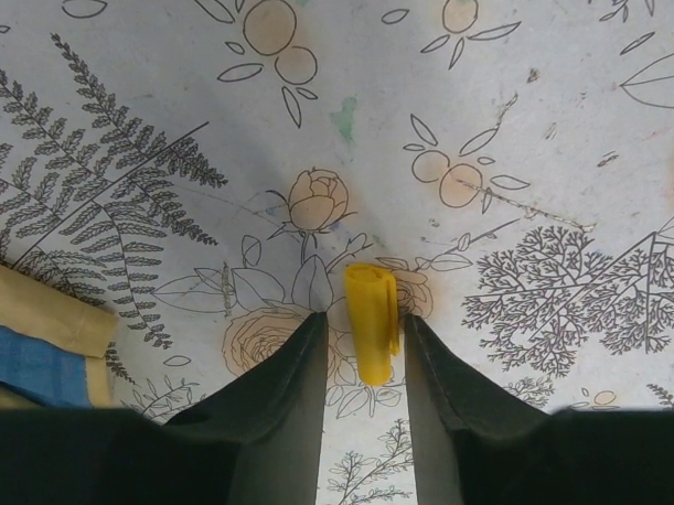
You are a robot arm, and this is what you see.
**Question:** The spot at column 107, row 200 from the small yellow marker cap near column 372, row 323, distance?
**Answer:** around 82 millimeters

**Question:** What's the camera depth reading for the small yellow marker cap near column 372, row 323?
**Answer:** around 142 millimeters

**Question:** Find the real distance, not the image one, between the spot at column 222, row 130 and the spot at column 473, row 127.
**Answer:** around 63 millimeters

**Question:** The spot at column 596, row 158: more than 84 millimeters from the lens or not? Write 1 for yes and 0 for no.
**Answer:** 1

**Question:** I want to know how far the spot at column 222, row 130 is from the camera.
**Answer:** around 123 millimeters

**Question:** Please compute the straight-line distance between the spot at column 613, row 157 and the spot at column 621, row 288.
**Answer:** around 44 millimeters

